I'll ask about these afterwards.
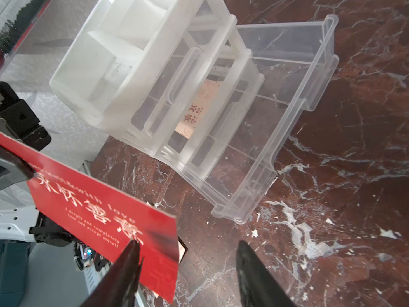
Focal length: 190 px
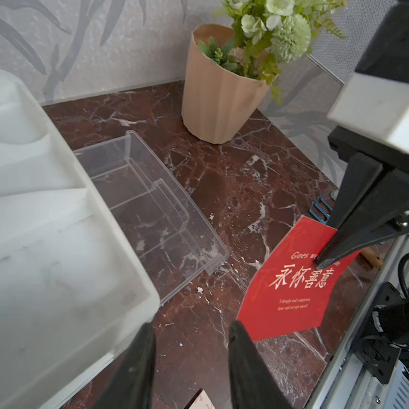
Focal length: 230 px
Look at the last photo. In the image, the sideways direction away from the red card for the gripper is left.
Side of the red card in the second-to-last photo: left.
